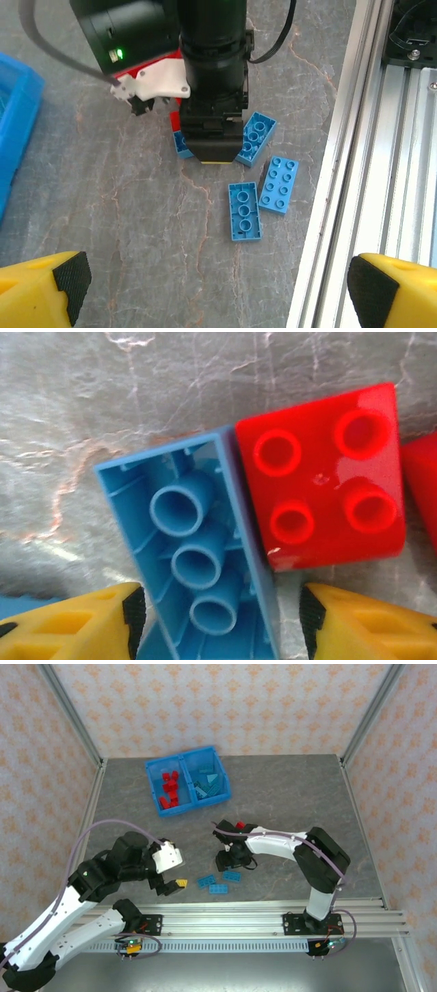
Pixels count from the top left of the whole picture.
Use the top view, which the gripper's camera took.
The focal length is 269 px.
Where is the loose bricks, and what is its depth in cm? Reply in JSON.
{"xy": [278, 184], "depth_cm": 30.6}
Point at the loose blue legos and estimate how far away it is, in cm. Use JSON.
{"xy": [244, 211], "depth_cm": 30.5}
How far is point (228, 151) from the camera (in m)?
0.283
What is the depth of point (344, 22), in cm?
40.8
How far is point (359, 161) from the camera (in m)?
0.324
